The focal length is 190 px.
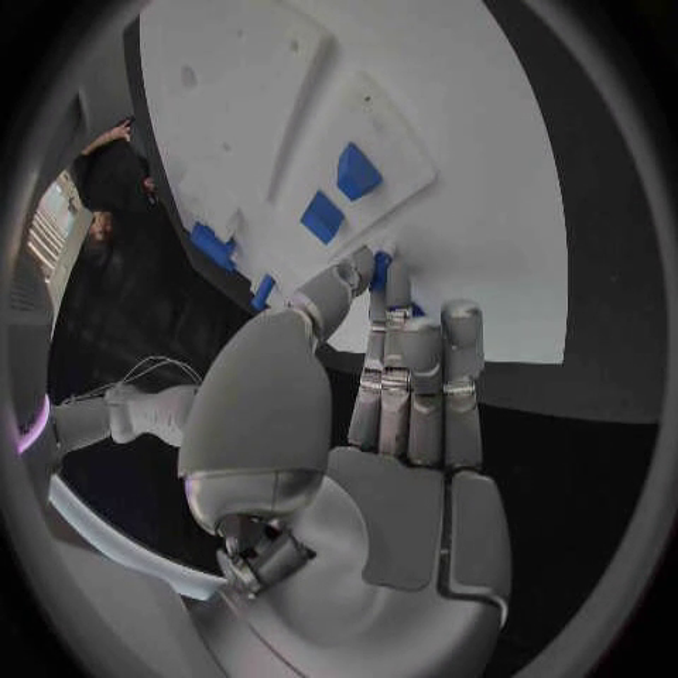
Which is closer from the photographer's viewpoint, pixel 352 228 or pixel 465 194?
pixel 465 194

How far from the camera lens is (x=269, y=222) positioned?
157mm

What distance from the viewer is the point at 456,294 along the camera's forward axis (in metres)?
0.121

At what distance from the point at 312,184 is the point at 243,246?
0.561 feet

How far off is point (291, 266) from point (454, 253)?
0.161 m

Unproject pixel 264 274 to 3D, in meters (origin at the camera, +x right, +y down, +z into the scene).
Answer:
(-0.098, -0.065, 0.225)

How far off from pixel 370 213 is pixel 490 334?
123mm

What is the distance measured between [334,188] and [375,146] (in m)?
0.034

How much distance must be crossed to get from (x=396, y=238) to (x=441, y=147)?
54 mm

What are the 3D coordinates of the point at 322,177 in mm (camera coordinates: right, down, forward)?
(-11, -72, 91)

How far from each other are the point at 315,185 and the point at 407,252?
66mm

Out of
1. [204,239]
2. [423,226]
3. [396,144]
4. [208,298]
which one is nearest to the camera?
[396,144]

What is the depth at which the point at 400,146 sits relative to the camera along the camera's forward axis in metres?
0.062

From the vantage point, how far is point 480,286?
0.336 feet

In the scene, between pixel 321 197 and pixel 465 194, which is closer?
pixel 465 194

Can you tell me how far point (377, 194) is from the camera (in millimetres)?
86

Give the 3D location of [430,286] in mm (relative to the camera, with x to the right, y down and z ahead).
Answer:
(63, -31, 129)

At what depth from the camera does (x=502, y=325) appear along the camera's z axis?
4.57 inches

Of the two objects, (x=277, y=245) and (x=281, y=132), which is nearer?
(x=281, y=132)

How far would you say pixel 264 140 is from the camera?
8.3 centimetres

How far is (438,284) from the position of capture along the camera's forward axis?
12.3 cm

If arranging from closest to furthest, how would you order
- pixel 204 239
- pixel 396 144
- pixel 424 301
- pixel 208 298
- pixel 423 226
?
1. pixel 396 144
2. pixel 423 226
3. pixel 424 301
4. pixel 204 239
5. pixel 208 298

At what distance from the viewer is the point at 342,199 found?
0.324ft
